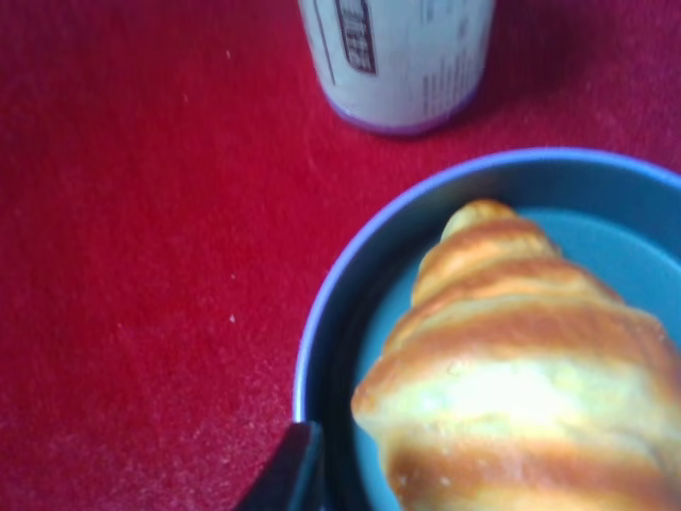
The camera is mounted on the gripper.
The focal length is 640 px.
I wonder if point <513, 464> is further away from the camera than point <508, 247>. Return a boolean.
false
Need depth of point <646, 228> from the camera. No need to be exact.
207 millimetres
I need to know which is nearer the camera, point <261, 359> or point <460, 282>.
point <460, 282>
